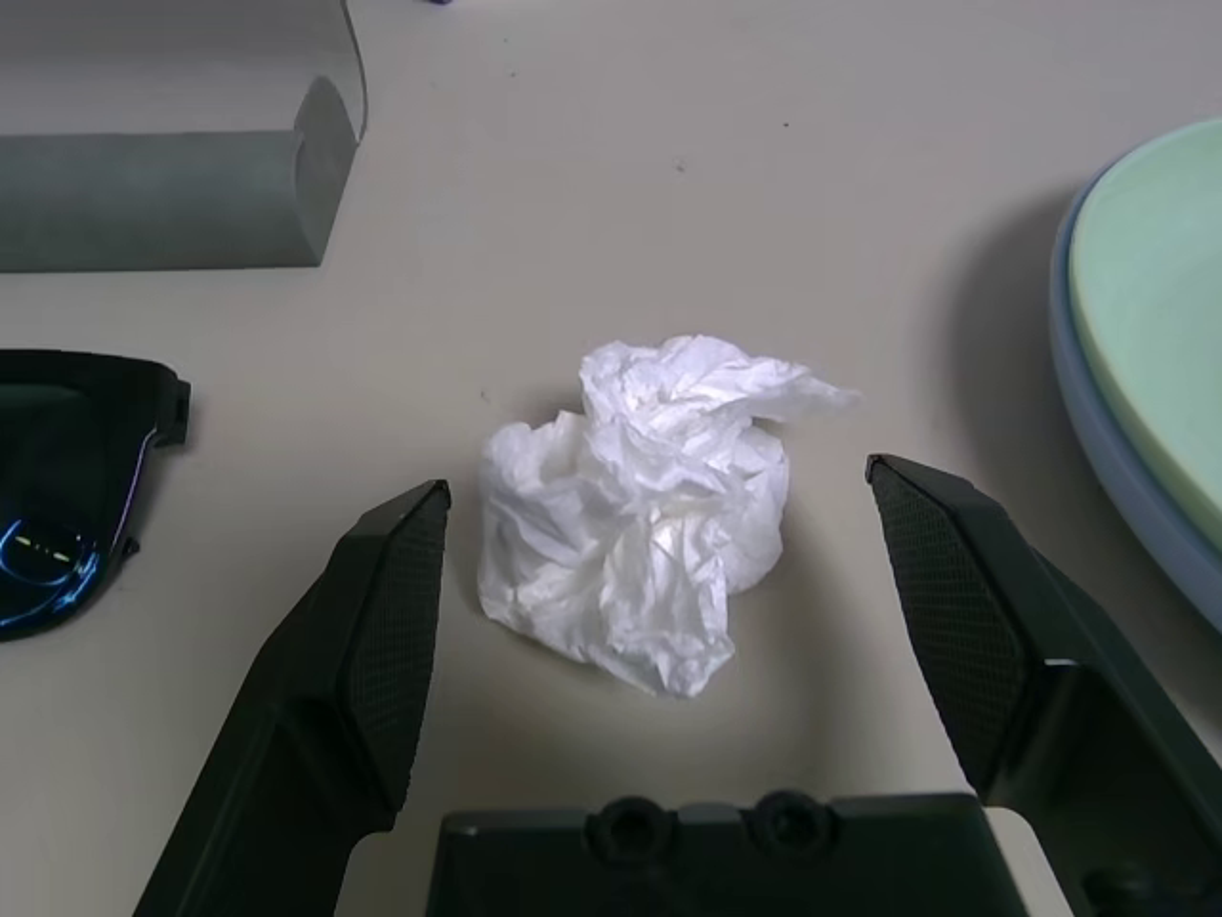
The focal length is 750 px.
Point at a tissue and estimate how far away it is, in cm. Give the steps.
Pixel: (642, 507)
Endpoints: (561, 651), (710, 337)
Size in pixels = sqrt((710 - 561)**2 + (651 - 337)**2) = 348 px
Actual size ~ 6.2 cm
Distance from the camera = focal length * actual size / size in pixels = 750 * 6.2 / 348 = 13.4 cm
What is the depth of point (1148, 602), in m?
0.13
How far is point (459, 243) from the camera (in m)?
0.20
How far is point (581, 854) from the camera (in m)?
0.06
